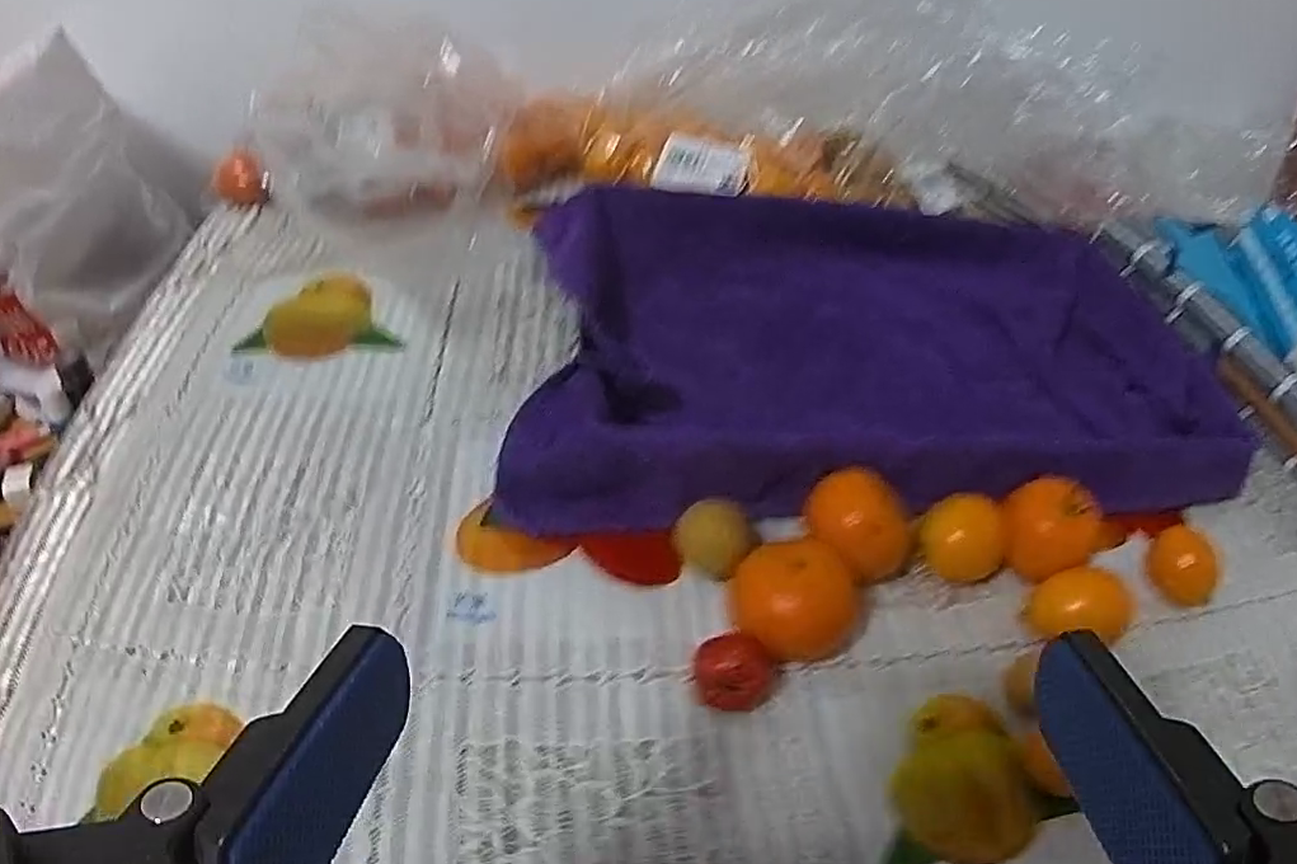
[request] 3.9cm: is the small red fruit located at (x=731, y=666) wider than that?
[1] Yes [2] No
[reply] 2
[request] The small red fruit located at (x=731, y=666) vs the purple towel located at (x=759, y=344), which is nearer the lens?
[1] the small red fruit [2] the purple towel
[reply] 1
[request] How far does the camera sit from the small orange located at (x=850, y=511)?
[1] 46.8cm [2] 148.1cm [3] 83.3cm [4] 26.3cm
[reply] 4
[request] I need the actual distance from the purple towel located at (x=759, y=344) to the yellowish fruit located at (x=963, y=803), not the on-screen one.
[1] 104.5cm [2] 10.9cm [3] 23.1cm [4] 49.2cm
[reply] 3
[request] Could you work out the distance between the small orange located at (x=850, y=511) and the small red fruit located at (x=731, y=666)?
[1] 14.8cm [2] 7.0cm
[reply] 2
